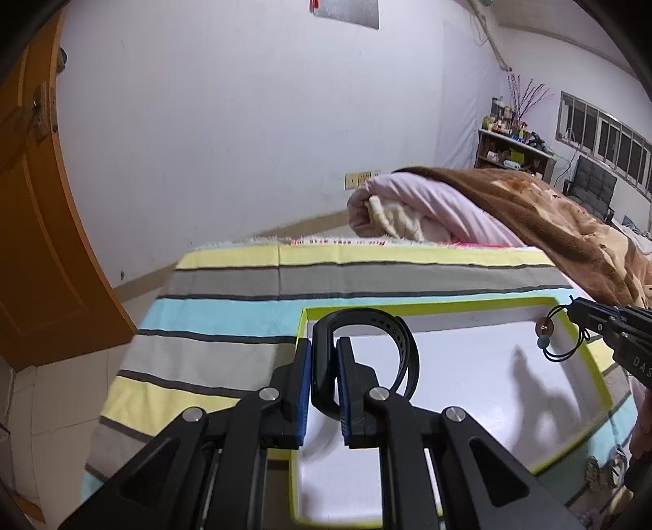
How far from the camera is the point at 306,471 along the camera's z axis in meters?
0.12

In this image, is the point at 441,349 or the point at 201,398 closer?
the point at 201,398

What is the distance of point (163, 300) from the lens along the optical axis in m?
0.24

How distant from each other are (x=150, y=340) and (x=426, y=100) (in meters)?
1.79

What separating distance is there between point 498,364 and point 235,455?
0.22 meters

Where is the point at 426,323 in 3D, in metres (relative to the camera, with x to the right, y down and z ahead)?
(0.091, 0.038, 0.200)

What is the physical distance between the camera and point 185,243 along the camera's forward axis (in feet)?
3.36

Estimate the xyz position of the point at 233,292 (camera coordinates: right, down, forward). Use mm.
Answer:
(-91, 13, 250)

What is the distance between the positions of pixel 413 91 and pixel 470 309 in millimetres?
1547

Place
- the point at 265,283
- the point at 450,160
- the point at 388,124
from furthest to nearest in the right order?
1. the point at 450,160
2. the point at 388,124
3. the point at 265,283

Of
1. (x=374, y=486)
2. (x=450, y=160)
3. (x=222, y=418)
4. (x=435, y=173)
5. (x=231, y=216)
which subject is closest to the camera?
(x=222, y=418)

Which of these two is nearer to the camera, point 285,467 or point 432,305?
point 285,467

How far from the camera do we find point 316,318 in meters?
0.20

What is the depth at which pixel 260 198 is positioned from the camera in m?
1.11

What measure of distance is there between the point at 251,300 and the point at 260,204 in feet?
3.22

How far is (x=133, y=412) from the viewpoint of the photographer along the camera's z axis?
0.446 ft

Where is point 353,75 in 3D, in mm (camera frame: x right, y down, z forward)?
(160, -1011, 924)

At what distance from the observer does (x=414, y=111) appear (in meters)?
1.22

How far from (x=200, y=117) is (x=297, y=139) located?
45.6 cm

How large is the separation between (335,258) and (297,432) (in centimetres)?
24.1

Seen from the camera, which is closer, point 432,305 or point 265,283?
point 432,305

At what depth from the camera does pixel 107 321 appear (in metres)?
0.66

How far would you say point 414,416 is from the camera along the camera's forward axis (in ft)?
0.20
